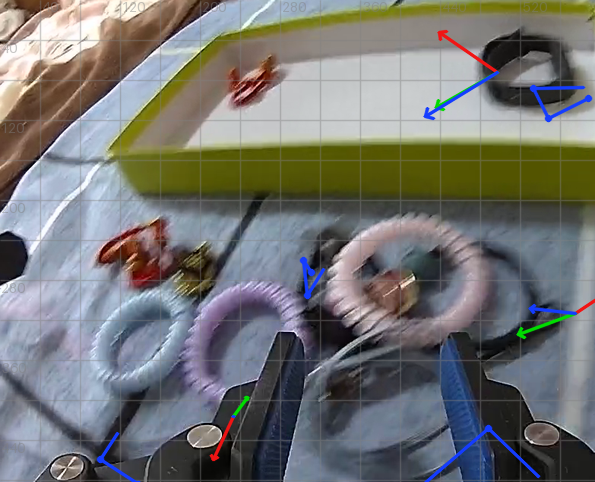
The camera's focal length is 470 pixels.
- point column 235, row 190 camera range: 24.0 cm
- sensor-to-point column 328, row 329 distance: 16.2 cm
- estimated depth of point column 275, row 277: 19.7 cm
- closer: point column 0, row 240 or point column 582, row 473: point column 582, row 473
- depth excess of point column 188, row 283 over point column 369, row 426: 6.6 cm
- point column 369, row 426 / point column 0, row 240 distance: 15.4 cm
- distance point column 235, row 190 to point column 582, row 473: 20.6 cm
